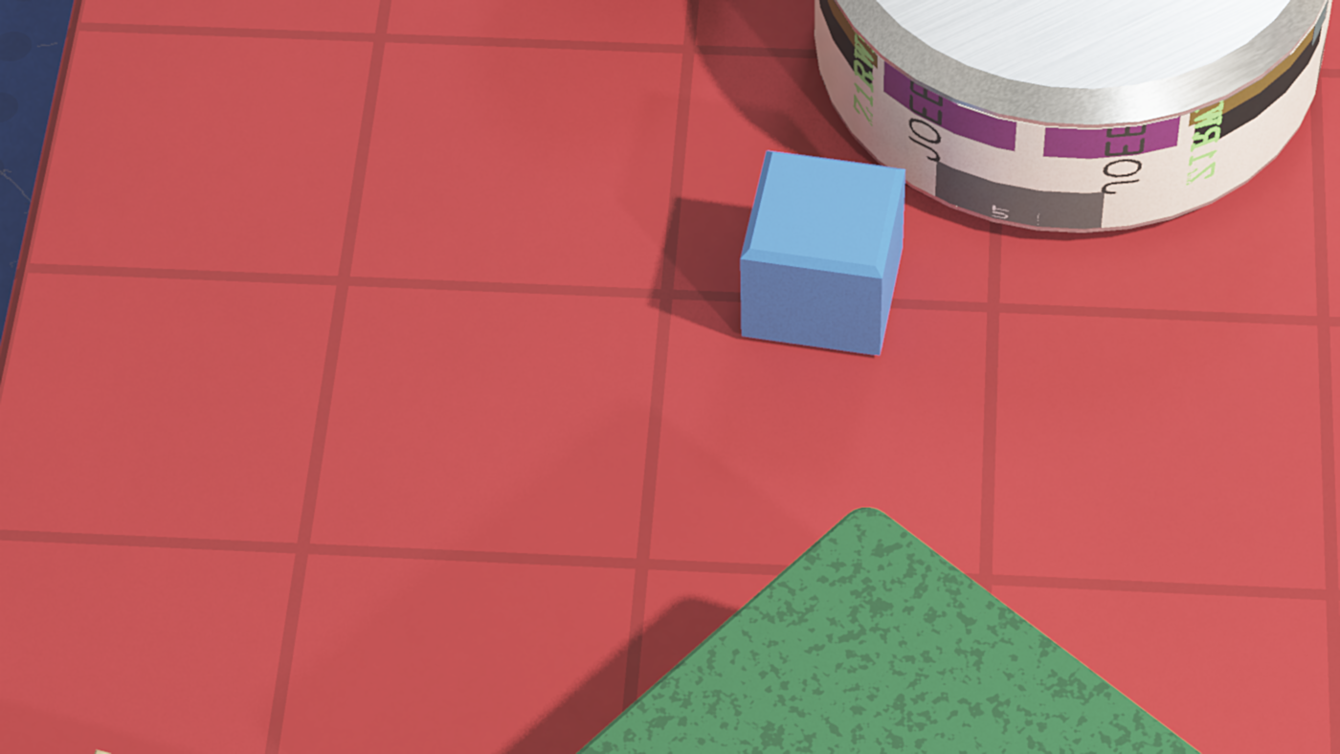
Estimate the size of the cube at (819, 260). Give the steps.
Real span ≈ 3.0 cm
Opposite edges: (808, 344), (834, 159)
Apparent span = √((834 - 808)² + (344 - 159)²) = 187 px
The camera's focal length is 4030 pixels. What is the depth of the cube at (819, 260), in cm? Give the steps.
Depth = focal length · real span / apparent span = 4030 · 3.0 / 187 = 64.7 cm
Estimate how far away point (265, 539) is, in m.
0.626
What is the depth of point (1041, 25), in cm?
63.9
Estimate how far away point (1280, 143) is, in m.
0.659
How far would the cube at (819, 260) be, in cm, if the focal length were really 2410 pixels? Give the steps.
Depth = focal length · real span / apparent span = 2410 · 3.0 / 187 = 38.7 cm
